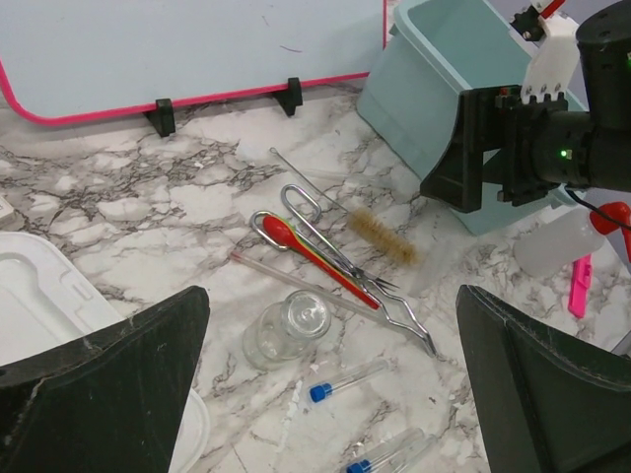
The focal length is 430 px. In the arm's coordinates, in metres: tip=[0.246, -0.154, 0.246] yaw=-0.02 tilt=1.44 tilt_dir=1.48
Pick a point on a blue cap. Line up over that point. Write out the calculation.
Blue cap: pixel (323, 389)
Going straight down, the gripper lands at: (198, 407)
Offset right in the picture ≈ 0.099 m
Offset up in the picture ≈ 0.021 m
Picture right, in the arm's axes = (cos(yaw), sin(yaw)) = (cos(-0.02), sin(-0.02)) = (1.000, -0.020)
Picture up, in the arm's axes = (-sin(yaw), cos(yaw)) = (0.020, 1.000)
Move = offset right × picture right + offset up × picture up = 0.099 × (1.000, -0.020) + 0.021 × (0.020, 1.000) = (0.099, 0.019) m
Target = tip + move = (0.246, -0.154) + (0.099, 0.019) = (0.345, -0.135) m
Distance to move = √(0.099² + 0.019²) = 0.101 m
Lined up before the move (within 0.02 m)? 0.101 ≥ 0.02, so no
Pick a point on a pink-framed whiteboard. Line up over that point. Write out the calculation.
Pink-framed whiteboard: pixel (91, 56)
Going straight down, the gripper lands at: (198, 407)
Offset right in the picture ≈ -0.144 m
Offset up in the picture ≈ 0.247 m
Picture right, in the arm's axes = (cos(yaw), sin(yaw)) = (cos(-0.02), sin(-0.02)) = (1.000, -0.020)
Picture up, in the arm's axes = (-sin(yaw), cos(yaw)) = (0.020, 1.000)
Move = offset right × picture right + offset up × picture up = -0.144 × (1.000, -0.020) + 0.247 × (0.020, 1.000) = (-0.139, 0.250) m
Target = tip + move = (0.246, -0.154) + (-0.139, 0.250) = (0.107, 0.096) m
Distance to move = √((-0.139)² + 0.250²) = 0.286 m
Lined up before the move (within 0.02 m)? 0.286 ≥ 0.02, so no
